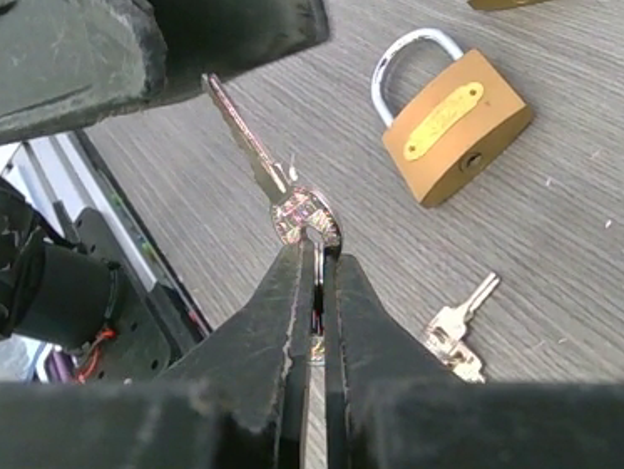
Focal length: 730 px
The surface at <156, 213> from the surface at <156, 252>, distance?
0.030 meters

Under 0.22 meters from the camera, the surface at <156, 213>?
No

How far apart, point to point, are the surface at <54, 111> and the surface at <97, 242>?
0.430 meters

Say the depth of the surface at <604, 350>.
0.269 meters

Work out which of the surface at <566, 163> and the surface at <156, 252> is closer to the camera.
The surface at <566, 163>

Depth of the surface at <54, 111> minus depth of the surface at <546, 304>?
-0.163 meters

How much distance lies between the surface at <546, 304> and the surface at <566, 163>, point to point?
0.062 meters

